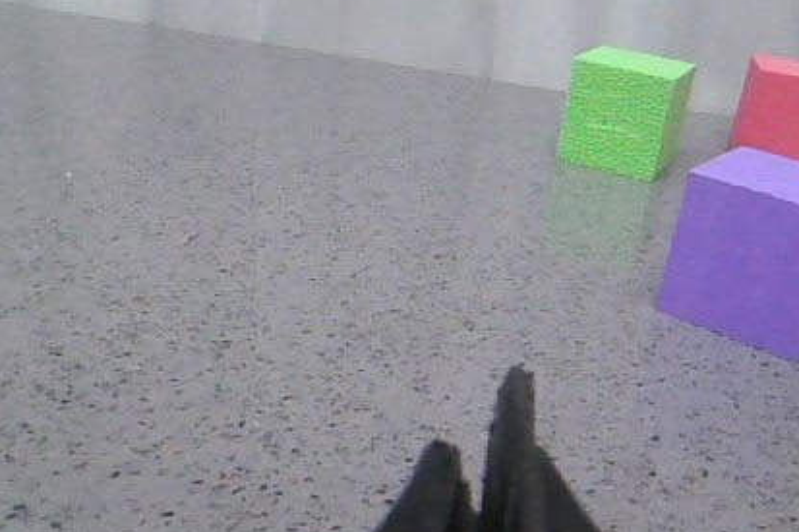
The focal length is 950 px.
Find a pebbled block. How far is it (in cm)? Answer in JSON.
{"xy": [629, 97], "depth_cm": 53.5}
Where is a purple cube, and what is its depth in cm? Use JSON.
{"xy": [770, 233], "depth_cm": 34.8}
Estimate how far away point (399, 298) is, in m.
0.360
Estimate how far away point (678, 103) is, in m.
0.554
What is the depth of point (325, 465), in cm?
25.9
